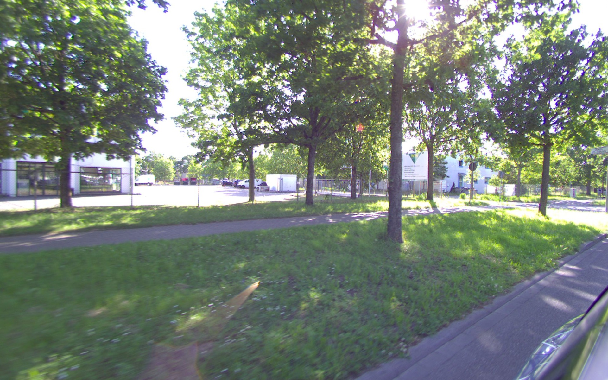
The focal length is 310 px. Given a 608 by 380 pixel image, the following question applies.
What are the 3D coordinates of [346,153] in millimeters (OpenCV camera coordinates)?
(2988, -2060, 20259)

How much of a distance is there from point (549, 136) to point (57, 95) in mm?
19159

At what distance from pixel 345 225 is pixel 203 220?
4392mm

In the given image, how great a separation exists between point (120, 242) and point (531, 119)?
613 inches

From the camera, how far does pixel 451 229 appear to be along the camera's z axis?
373 inches

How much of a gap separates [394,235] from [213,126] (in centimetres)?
1638

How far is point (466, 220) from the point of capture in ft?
40.2

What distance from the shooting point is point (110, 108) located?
39.2 ft

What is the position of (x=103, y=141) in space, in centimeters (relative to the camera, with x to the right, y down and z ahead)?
(-823, -181, 1319)

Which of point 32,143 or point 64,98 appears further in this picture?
point 32,143

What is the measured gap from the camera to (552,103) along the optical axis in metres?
13.4

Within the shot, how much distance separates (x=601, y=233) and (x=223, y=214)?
12.4m

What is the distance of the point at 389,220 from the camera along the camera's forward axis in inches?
278

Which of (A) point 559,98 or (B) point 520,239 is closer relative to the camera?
(B) point 520,239

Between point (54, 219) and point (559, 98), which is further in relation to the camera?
point (559, 98)

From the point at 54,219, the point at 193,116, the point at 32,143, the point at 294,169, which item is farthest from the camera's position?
the point at 294,169

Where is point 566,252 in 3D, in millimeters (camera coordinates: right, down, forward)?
(5881, 1414, 6943)

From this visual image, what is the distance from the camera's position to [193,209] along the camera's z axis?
1233 cm

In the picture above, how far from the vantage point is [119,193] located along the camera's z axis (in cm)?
2704

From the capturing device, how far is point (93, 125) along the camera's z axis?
13008mm

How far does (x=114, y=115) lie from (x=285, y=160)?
41253 mm

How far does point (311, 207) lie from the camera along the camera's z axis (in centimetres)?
1463

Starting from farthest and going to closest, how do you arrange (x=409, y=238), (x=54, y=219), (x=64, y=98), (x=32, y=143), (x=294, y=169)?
(x=294, y=169)
(x=32, y=143)
(x=64, y=98)
(x=54, y=219)
(x=409, y=238)
